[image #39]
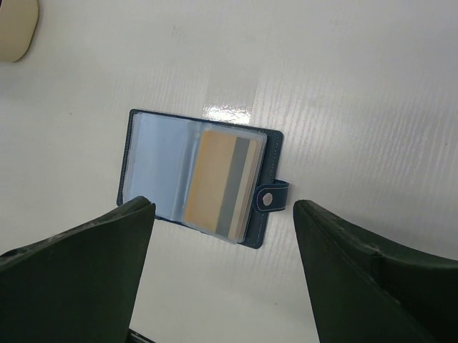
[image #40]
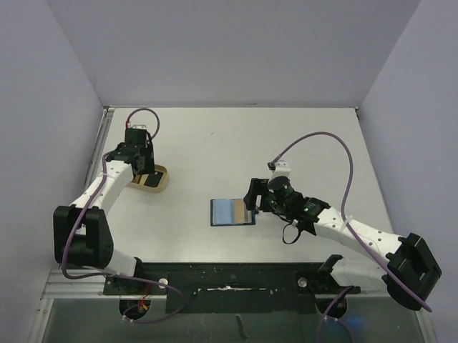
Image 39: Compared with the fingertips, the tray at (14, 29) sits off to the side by 24.2 cm to the left.
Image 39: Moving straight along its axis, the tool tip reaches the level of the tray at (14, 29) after 24.5 cm.
